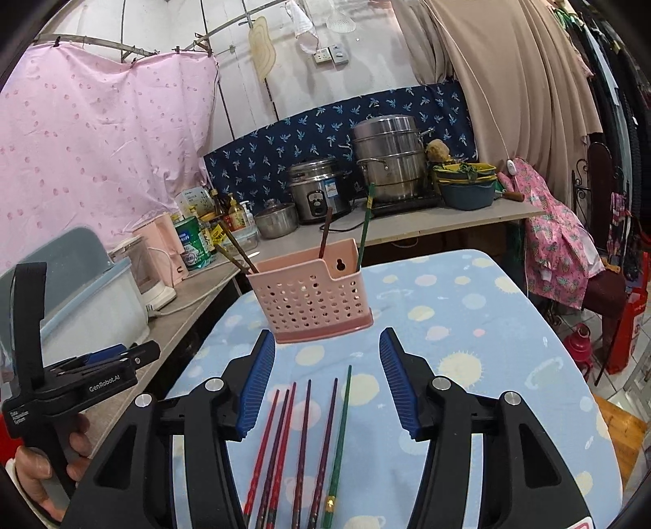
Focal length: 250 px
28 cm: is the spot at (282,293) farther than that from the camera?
yes
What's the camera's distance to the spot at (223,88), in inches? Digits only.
43.1
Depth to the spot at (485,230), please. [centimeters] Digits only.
77.1
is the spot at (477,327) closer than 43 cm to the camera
yes
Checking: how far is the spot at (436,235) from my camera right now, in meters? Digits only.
0.807
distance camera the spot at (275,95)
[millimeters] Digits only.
1119
